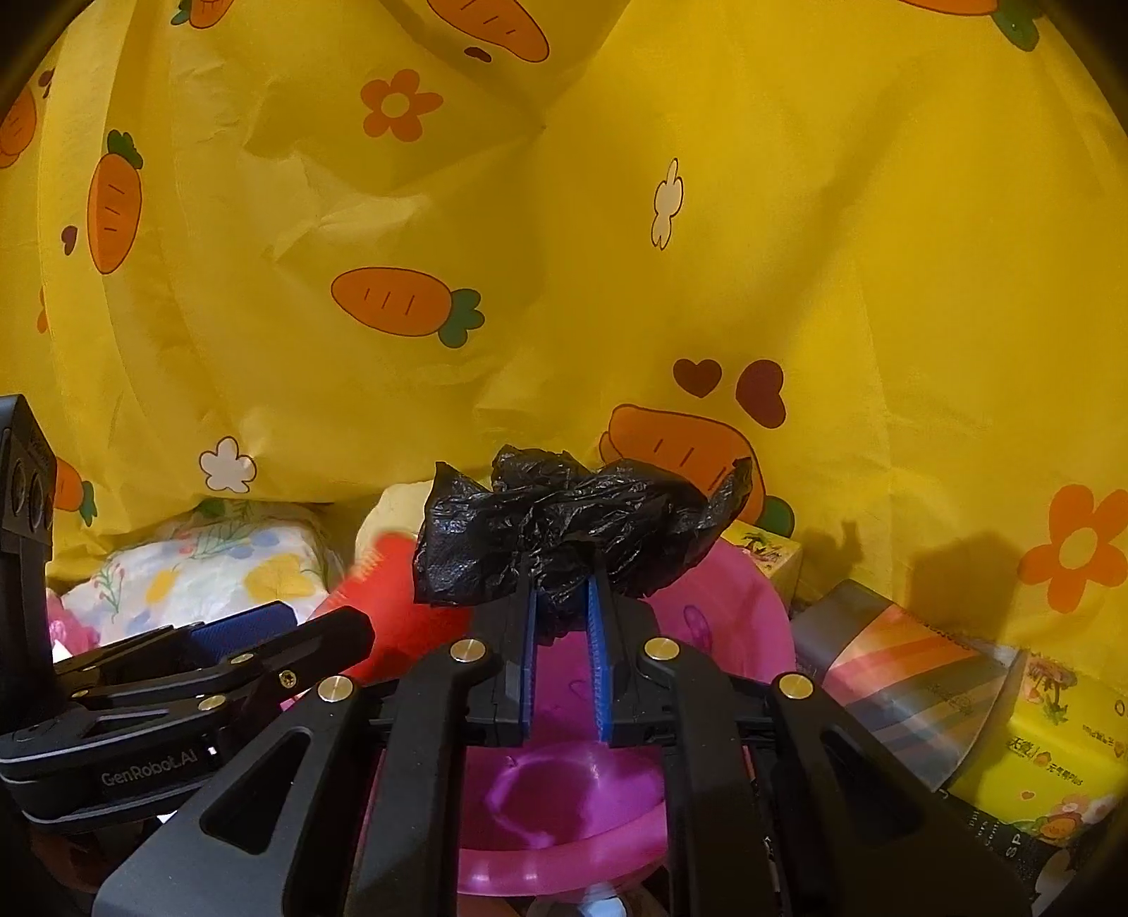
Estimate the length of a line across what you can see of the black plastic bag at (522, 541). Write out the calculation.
Actual span: about 9.4 cm
Edges: (419, 536), (706, 552)
Apparent span = sqrt((706 - 419)^2 + (552 - 536)^2) = 287 px
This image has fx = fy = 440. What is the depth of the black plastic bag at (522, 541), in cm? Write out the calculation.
Distance = focal length * actual span / apparent span = 440 * 9.4 / 287 = 14.4 cm
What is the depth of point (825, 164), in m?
0.168
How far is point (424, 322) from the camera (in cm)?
44.3
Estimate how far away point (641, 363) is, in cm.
34.1
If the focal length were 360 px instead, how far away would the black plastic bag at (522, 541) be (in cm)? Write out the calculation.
Distance = focal length * actual span / apparent span = 360 * 9.4 / 287 = 11.8 cm
